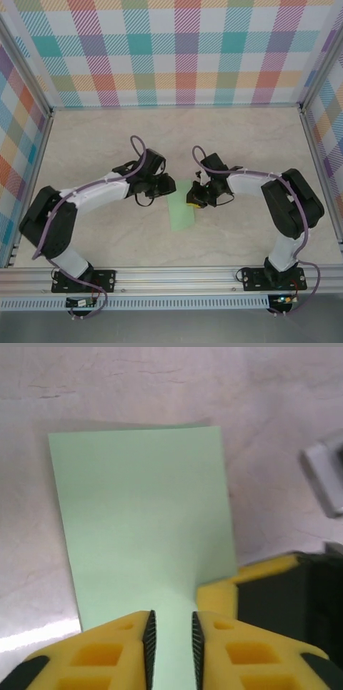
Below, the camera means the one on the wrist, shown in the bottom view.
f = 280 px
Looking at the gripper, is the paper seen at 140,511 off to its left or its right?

left

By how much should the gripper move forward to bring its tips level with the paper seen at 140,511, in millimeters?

81 mm

